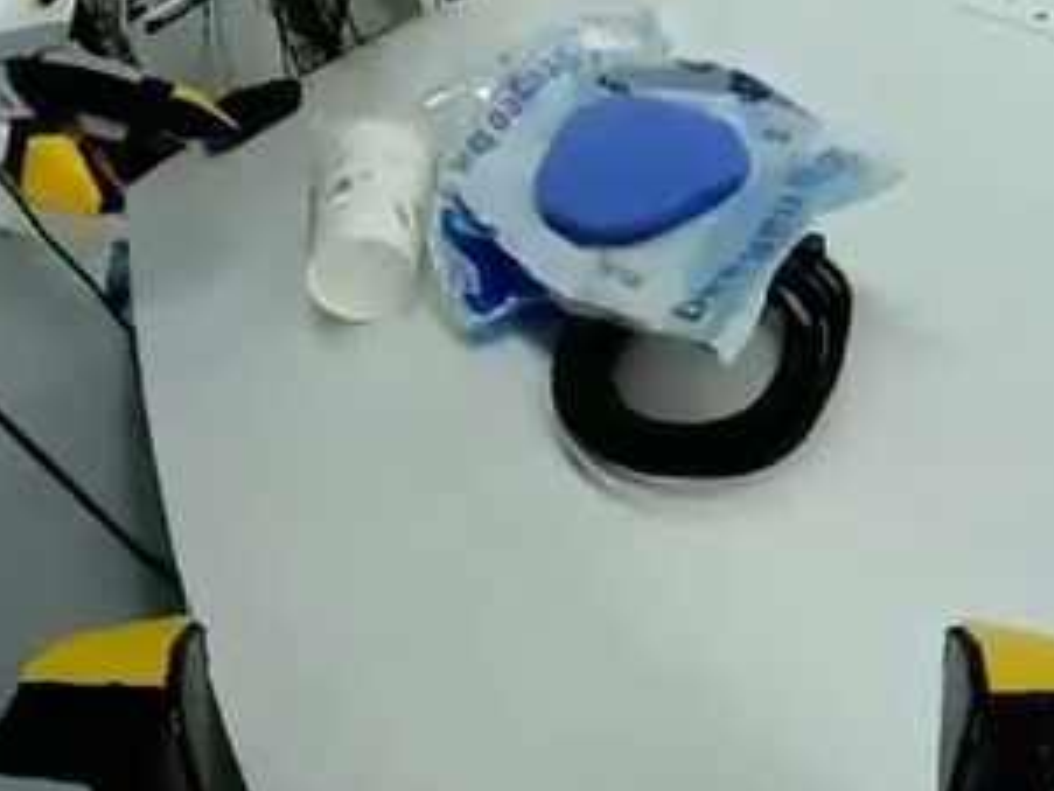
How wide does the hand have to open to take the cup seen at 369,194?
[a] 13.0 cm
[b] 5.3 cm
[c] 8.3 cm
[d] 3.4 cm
[b]
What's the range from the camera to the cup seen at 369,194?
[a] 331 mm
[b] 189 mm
[a]
